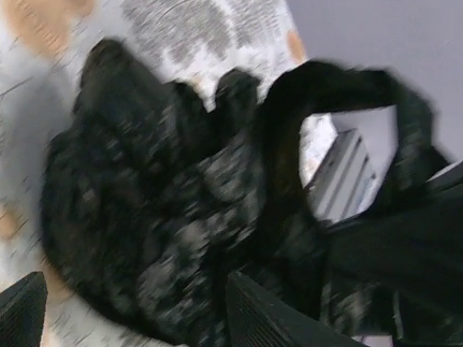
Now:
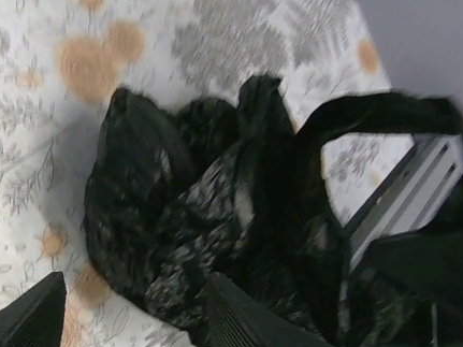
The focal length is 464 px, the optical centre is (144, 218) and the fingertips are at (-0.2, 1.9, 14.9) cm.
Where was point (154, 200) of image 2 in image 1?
[155, 165]
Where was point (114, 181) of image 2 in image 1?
[110, 134]
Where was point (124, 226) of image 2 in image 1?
[114, 193]
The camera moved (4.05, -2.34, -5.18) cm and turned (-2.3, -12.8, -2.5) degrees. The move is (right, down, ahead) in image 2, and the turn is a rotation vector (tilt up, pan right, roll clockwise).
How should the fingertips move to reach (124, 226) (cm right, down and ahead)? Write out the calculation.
In image 1: (114, 193)
Lens distortion: small
With the camera's turn undone = (114, 193) rotated by (2.3, 12.8, 2.5) degrees = (220, 175)
Shift in x = 220 - 124 = 96 px
Pixels from centre = 220 - 144 = 76 px
Depth = (focal length * move right - pixels from centre * move ahead) / shift = (464 * 4.05 - 76 * (-5.18)) / 96 = (1879.2 - (-393.68)) / 96 = 2272.88 / 96 = 23.7 cm
Right of the camera = (x - centre x) * depth / focal length = (124 - 144) * 23.7 / 464 = -1.0 cm
Down from the camera = (y - centre y) * depth / focal length = (226 - 218) * 23.7 / 464 = 0.4 cm
From the fingertips = (right, down, depth) - fingertips = (-1.0, 0.4, 23.7) - (-0.2, 1.9, 14.9) = (-0.8, -1.5, 8.8) cm
Would closing now pinch that exact spot? no
